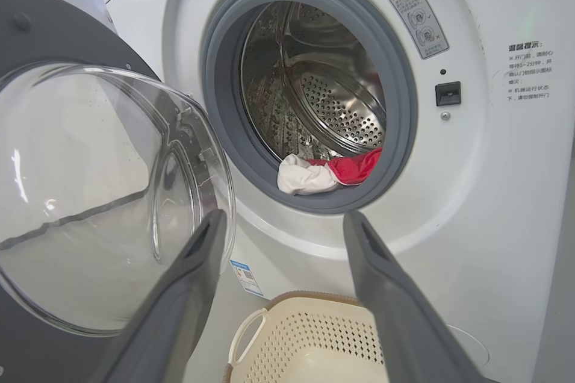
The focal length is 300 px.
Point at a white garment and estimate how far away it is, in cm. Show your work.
Position in the image: (306, 179)
Edges: (277, 174), (334, 174)
Size in pixels = 334 − 277 = 57 px
Physical size ≈ 9.4 cm
Distance from the camera = focal length × physical size / size in pixels = 300 × 9.4 / 57 = 49.5 cm
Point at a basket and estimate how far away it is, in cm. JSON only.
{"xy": [312, 349], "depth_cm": 54.2}
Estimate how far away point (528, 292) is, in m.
0.309
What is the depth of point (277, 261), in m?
0.566
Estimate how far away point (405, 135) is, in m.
0.322
